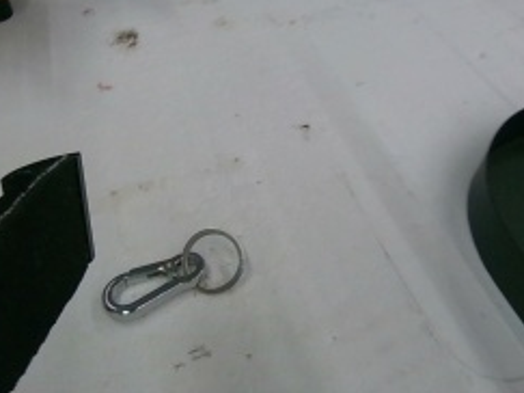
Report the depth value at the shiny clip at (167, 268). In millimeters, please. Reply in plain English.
From where the picture was taken, the shiny clip at (167, 268) is about 221 millimeters away.
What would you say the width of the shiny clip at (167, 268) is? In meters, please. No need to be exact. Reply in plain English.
The span of the shiny clip at (167, 268) from edge to edge is 0.02 meters.
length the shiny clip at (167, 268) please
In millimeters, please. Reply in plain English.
The overall length of the shiny clip at (167, 268) works out to 47 millimeters.
